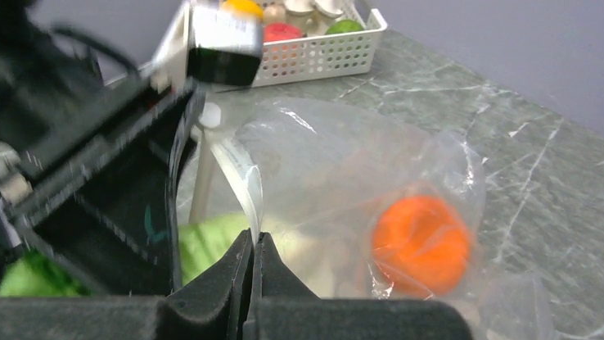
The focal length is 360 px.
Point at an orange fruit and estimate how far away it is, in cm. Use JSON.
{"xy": [420, 239], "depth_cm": 38.7}
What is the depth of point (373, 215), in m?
0.42
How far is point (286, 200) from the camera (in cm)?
43.3
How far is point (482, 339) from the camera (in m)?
0.36
